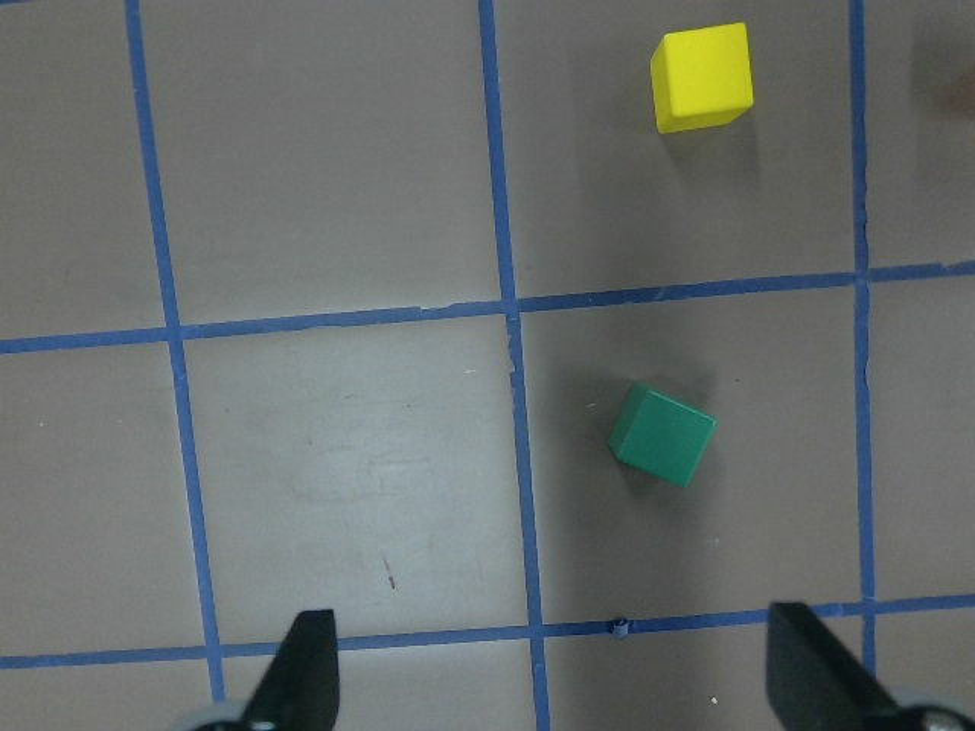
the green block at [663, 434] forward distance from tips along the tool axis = 0.288 m
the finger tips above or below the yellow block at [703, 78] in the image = Below
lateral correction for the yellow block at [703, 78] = Right
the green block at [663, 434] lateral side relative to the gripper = Right
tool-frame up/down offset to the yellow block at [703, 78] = 0.201 m up
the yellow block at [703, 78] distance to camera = 0.425 m
